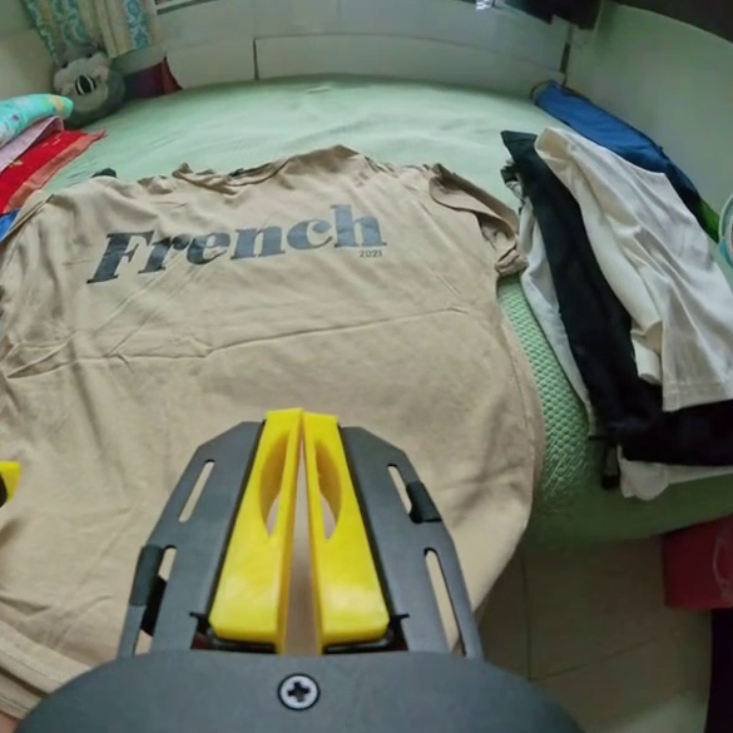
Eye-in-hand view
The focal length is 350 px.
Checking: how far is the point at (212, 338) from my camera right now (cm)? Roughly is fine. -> 28 cm.
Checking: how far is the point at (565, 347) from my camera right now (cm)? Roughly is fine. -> 29 cm.
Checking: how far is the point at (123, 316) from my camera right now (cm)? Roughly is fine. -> 30 cm.
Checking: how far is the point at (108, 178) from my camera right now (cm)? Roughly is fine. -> 41 cm.
